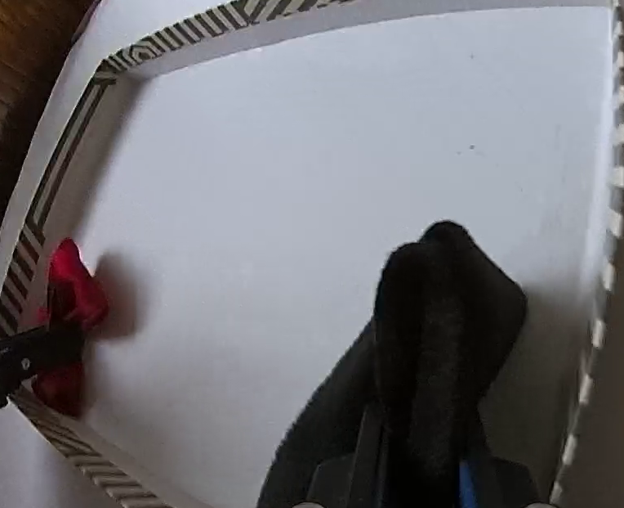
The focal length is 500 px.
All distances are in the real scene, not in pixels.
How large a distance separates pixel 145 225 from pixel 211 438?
12.4 centimetres

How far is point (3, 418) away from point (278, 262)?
10.57 inches

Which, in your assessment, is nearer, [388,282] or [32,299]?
[388,282]

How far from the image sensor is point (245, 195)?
0.713 ft

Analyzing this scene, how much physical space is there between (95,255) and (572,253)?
0.829 ft

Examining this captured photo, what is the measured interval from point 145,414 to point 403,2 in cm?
20.9

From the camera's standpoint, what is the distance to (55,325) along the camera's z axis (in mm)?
244

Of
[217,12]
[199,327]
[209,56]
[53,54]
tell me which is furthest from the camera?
[53,54]

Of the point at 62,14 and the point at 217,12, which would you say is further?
the point at 62,14

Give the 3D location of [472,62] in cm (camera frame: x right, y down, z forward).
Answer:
(5.8, -7.4, 17.5)

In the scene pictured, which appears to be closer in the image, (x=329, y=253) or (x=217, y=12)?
(x=329, y=253)

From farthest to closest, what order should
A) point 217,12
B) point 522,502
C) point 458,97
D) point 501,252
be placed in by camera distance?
point 217,12, point 458,97, point 501,252, point 522,502

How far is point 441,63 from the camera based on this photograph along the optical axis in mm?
183

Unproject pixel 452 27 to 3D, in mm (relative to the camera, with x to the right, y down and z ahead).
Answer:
(54, -95, 187)

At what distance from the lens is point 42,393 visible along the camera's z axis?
0.789 feet

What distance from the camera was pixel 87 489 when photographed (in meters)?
0.218

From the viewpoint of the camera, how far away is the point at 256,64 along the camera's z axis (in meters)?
0.255

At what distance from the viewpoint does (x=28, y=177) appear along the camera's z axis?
0.419 metres

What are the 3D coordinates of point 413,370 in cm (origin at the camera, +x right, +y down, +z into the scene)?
(1.9, 2.3, 9.4)

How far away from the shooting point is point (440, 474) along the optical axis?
3.41 inches

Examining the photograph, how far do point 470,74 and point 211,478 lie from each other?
0.180 meters

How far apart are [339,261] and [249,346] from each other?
0.154ft

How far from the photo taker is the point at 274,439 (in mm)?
164
